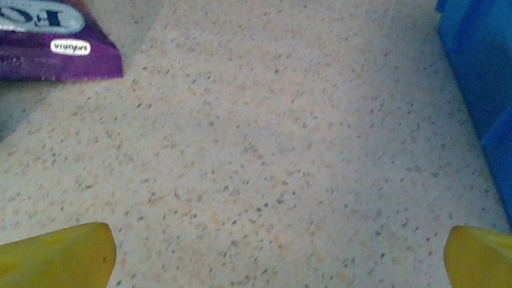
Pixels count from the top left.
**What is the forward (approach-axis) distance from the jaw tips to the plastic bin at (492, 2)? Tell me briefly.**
About 15.0 centimeters, forward only.

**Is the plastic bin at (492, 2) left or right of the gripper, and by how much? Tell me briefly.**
Probably 13.1 centimeters to the right.

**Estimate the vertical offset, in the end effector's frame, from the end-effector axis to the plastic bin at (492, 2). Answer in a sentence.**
Offset is 4.6 centimeters up.

